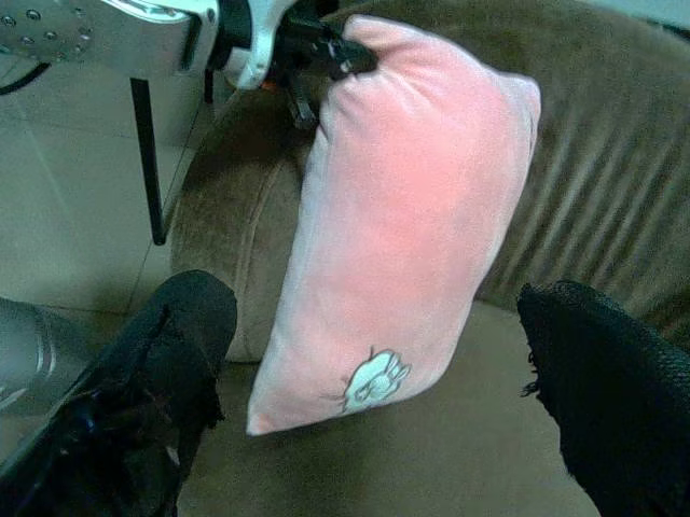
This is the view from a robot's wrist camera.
Camera distance of the surface at (x=187, y=379)? -> 75 mm, roughly.
How much further from the lens than the surface at (x=378, y=340) is the surface at (x=554, y=85)? -> 100 mm farther.
is the surface at (x=597, y=288) further away than 330 mm from cam -> yes
Give me the depth of the surface at (x=259, y=394). -> 435 mm, roughly.
